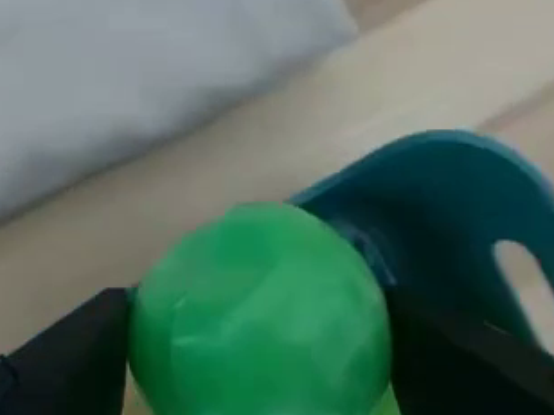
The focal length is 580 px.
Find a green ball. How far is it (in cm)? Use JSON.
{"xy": [258, 351], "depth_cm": 7.7}
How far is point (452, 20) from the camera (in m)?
0.177
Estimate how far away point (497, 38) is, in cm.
18.0
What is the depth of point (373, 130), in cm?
17.1
